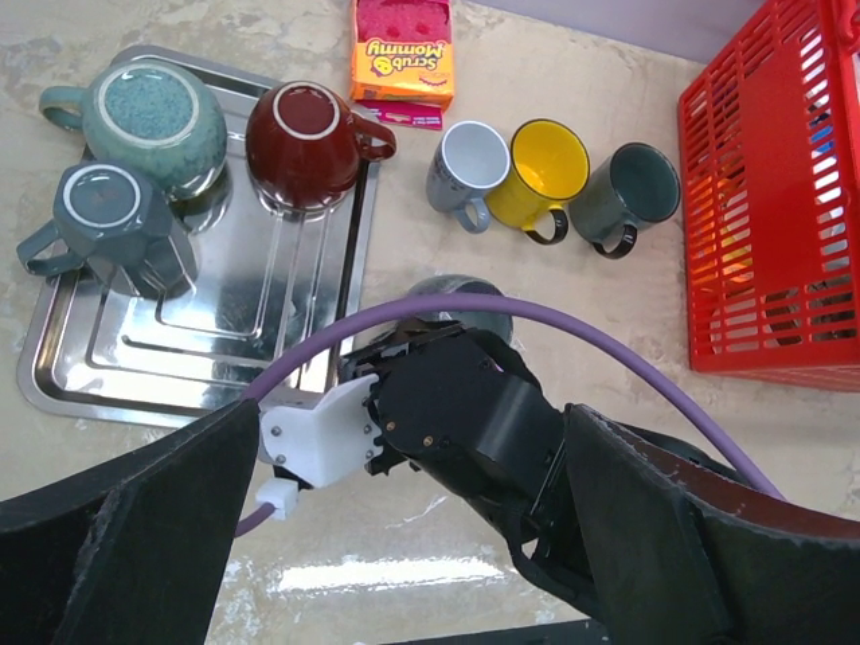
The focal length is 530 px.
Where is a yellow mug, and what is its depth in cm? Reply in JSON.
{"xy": [551, 167], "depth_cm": 56.3}
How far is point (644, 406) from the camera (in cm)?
59.3
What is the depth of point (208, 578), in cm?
11.4
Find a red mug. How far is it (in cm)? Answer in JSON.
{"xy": [309, 141], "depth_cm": 44.6}
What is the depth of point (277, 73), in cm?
53.9
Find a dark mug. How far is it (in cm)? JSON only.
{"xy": [640, 168], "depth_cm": 58.0}
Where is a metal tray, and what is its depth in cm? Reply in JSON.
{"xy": [105, 355], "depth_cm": 43.7}
